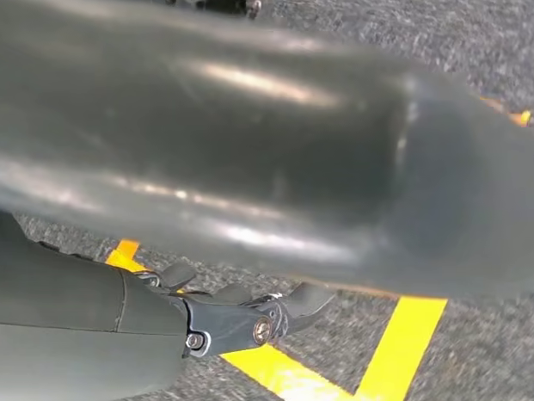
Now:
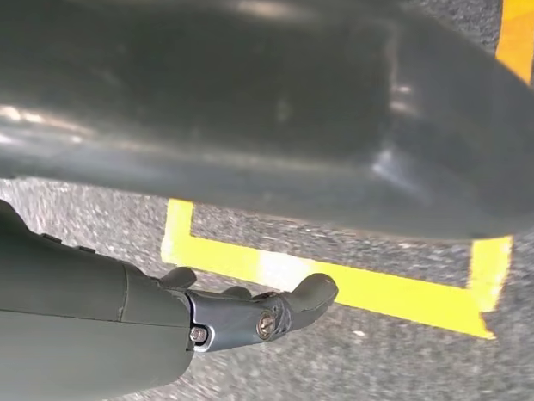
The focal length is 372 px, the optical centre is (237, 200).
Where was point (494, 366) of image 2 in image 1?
out of view
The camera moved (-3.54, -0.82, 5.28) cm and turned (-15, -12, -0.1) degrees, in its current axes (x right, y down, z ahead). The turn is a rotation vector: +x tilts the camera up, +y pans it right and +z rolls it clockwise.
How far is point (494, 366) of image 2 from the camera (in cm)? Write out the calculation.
Same point in image 1: out of view, so can't triangulate
Estimated depth ≈ 46.7 cm
